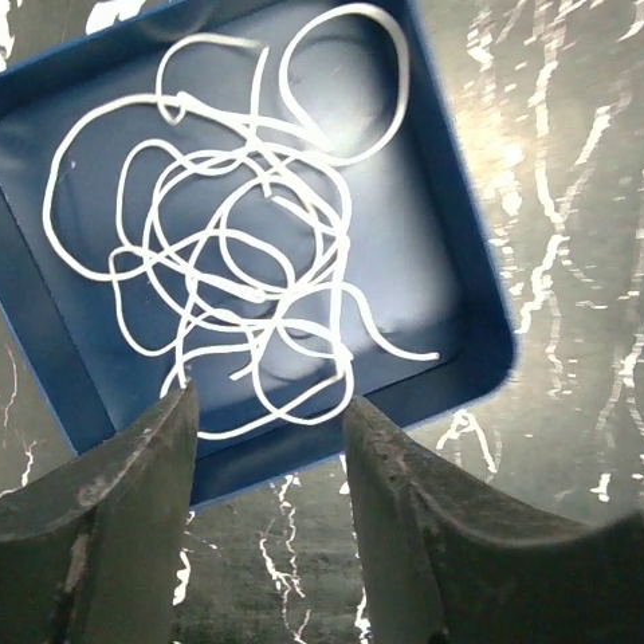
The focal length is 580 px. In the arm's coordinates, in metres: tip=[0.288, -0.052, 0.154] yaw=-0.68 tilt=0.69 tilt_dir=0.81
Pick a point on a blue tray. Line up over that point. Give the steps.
Blue tray: pixel (421, 269)
Going straight down, the gripper lands at: (250, 312)
Gap right in the image ~ 0.083 m
Gap up in the image ~ 0.020 m
Image right, in the arm's axes = (cos(yaw), sin(yaw)) = (cos(-0.68), sin(-0.68)) = (0.778, -0.629)
Image up, in the arm's axes = (-sin(yaw), cos(yaw)) = (0.629, 0.778)
Move = gap right * image right + gap up * image up = 0.083 * (0.778, -0.629) + 0.020 * (0.629, 0.778) = (0.077, -0.037) m
Goal = tip + move = (0.288, -0.052) + (0.077, -0.037) = (0.365, -0.089) m
Distance to move = sqrt(0.077**2 + (-0.037)**2) = 0.085 m
Lined up already (within 0.02 m)? 0.085 >= 0.02, so no
